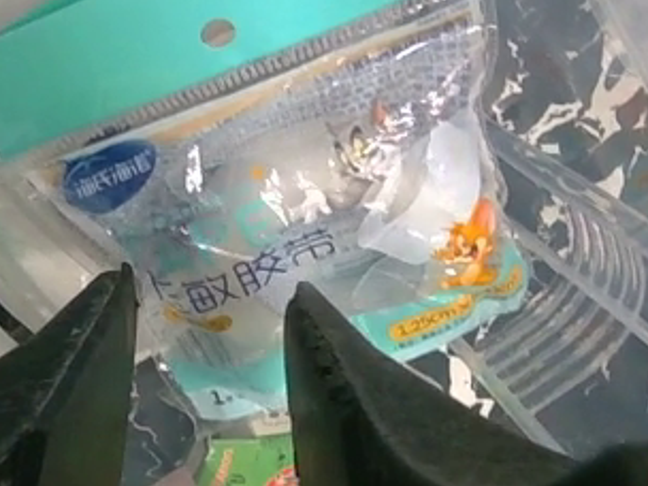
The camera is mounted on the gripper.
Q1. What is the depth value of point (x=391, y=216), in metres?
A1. 0.140 m

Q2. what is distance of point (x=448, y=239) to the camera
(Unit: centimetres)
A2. 14.5 cm

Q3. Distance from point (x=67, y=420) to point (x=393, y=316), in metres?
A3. 0.075 m

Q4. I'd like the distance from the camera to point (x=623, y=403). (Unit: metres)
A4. 0.325 m

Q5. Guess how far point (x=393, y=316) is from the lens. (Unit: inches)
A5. 6.1 in

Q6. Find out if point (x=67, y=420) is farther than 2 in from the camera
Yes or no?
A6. Yes

